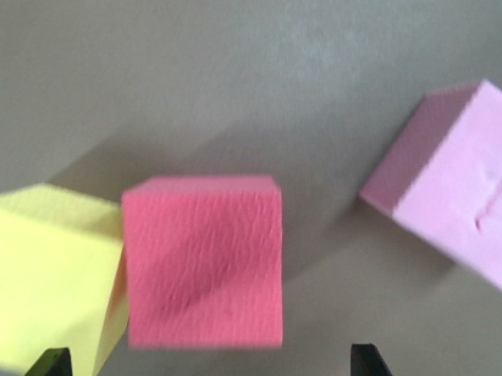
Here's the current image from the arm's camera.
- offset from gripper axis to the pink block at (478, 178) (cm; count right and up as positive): +10, +6
